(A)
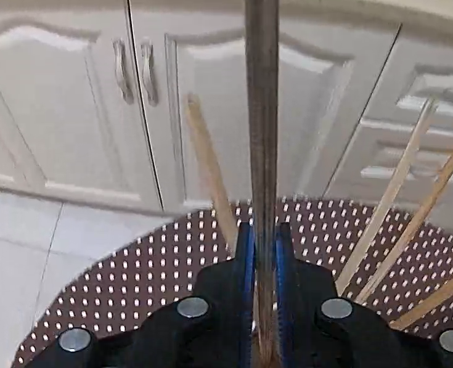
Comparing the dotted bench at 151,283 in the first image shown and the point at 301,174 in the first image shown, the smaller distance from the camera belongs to the dotted bench at 151,283 in the first image shown.
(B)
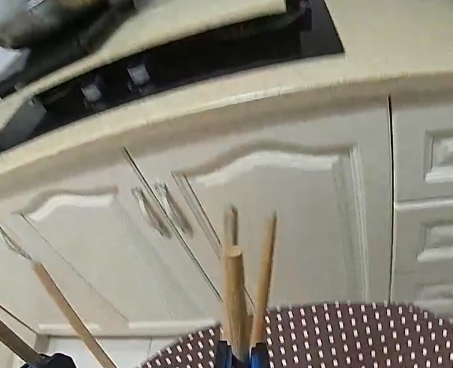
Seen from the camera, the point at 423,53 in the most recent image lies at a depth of 46.1 cm.
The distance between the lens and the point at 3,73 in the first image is 62.1 cm.
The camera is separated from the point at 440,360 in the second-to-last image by 5.9 cm.
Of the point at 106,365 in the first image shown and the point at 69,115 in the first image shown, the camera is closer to the point at 106,365 in the first image shown.
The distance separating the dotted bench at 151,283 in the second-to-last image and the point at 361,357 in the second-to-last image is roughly 27.4 cm.
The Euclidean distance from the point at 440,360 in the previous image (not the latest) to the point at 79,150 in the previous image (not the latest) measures 85.3 cm.
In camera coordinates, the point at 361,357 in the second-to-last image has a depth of 6.3 cm.
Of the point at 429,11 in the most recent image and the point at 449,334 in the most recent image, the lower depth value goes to the point at 449,334 in the most recent image.
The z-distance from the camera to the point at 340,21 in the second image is 60.1 cm.
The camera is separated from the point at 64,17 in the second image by 64.5 cm.
